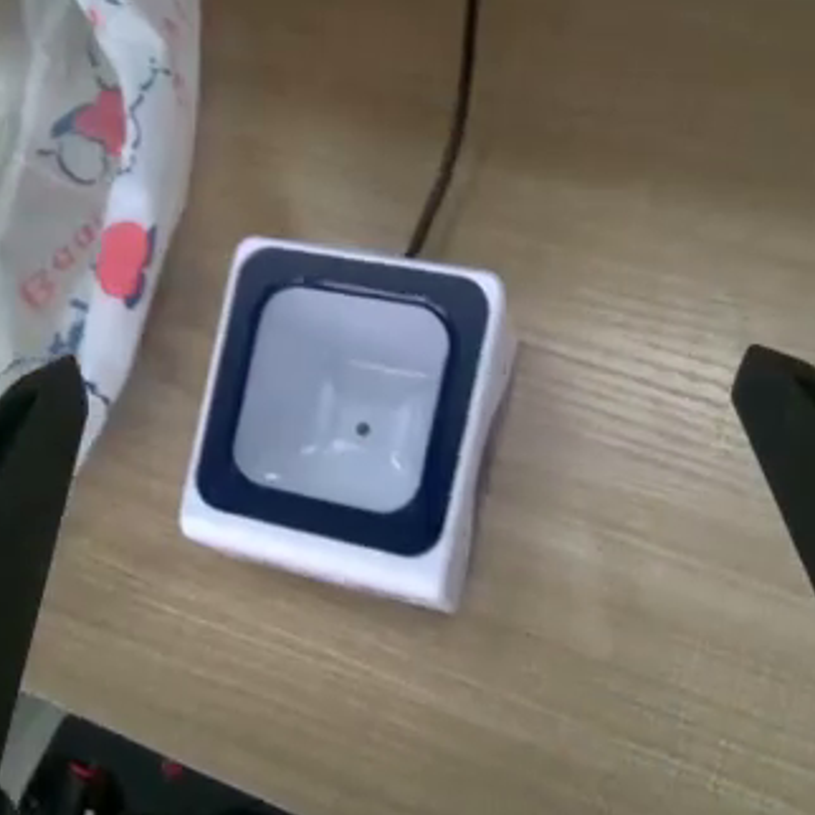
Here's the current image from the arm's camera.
Q: what is distance of the small box at (363, 340) to the camera
[A] 40 centimetres
[B] 27 centimetres
[C] 89 centimetres
[D] 60 centimetres
A: [B] 27 centimetres
Q: How much is the width of the small box at (363, 340)?
[A] 6 centimetres
[B] 9 centimetres
A: [B] 9 centimetres
